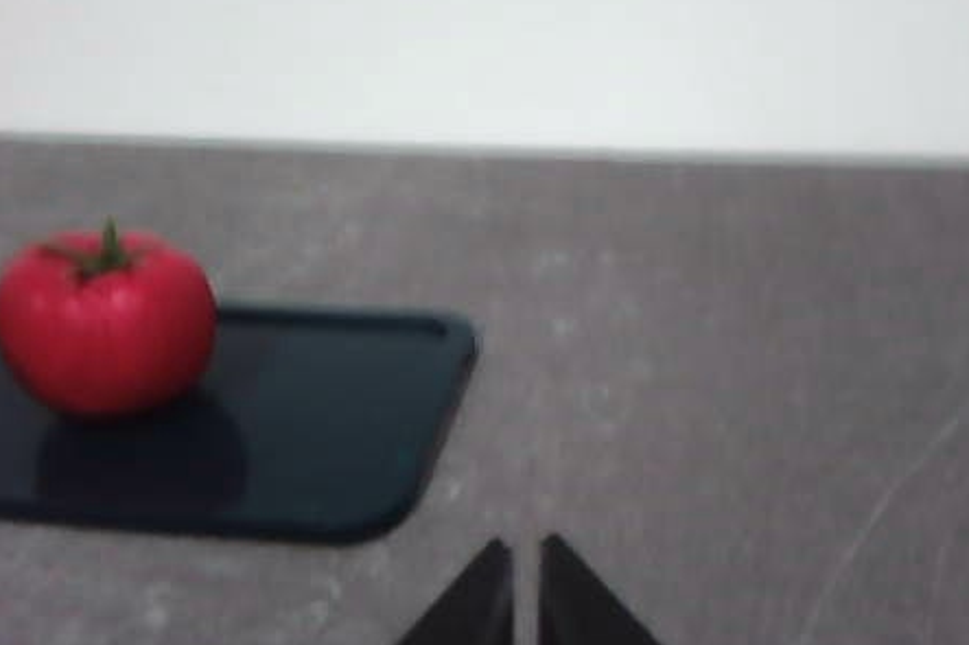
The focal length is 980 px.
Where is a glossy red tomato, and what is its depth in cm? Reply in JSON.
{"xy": [101, 315], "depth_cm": 36.5}
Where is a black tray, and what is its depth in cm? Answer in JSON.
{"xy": [311, 429], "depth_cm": 39.1}
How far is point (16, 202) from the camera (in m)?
0.634
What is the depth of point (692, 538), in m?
0.337
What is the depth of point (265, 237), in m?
0.576
